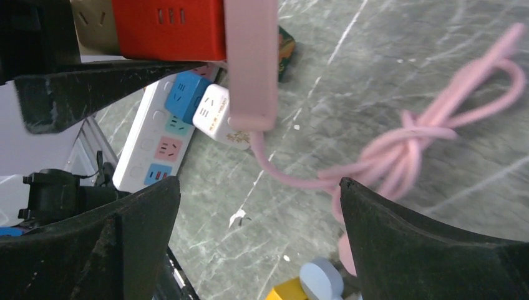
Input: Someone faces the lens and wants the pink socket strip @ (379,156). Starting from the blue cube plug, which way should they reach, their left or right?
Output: left
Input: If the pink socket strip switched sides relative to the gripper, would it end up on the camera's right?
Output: no
